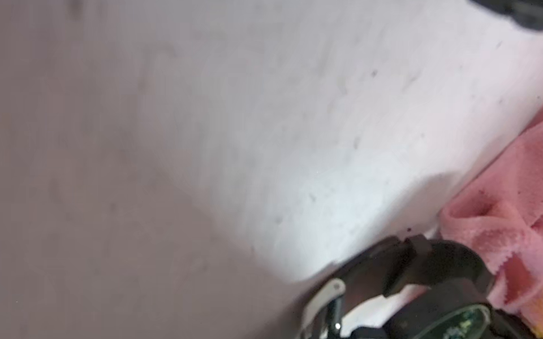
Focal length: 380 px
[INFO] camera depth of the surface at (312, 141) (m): 0.06
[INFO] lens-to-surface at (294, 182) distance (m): 0.06
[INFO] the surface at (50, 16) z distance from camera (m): 0.03
